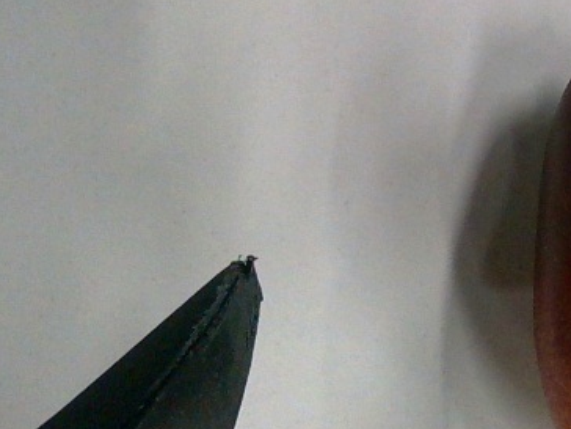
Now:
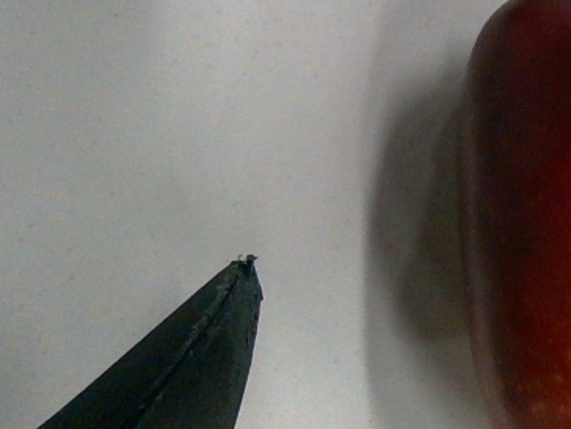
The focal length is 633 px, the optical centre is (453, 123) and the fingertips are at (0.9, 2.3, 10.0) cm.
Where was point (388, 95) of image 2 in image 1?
[478, 116]
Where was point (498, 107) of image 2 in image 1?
out of view
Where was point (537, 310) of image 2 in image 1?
out of view
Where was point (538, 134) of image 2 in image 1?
out of view
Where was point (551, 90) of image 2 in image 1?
out of view
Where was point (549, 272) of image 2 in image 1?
out of view
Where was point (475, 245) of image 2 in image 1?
[549, 229]
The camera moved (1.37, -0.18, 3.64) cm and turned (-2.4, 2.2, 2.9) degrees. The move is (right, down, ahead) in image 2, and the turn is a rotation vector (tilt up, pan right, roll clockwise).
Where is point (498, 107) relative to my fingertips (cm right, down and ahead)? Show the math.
Match in image 1: out of view, so can't triangulate
Depth ≈ 11.1 cm
Right of the camera = (x - centre x) × depth / focal length = (498 - 453) × 11.1 / 633 = 0.8 cm
Down from the camera = (y - centre y) × depth / focal length = (107 - 123) × 11.1 / 633 = -0.3 cm
Offset = (right, down, depth) - fingertips = (0.8, -0.3, 11.1) - (0.9, 2.3, 10.0) = (-0.1, -2.6, 1.1) cm
Between the fingers? no
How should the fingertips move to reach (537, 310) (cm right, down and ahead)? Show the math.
Match in image 1: out of view, so can't triangulate
Depth ≈ 9.6 cm
Right of the camera = (x - centre x) × depth / focal length = (537 - 453) × 9.6 / 633 = 1.3 cm
Down from the camera = (y - centre y) × depth / focal length = (310 - 123) × 9.6 / 633 = 2.8 cm
Offset = (right, down, depth) - fingertips = (1.3, 2.8, 9.6) - (0.9, 2.3, 10.0) = (0.4, 0.5, -0.4) cm
Between the fingers? yes
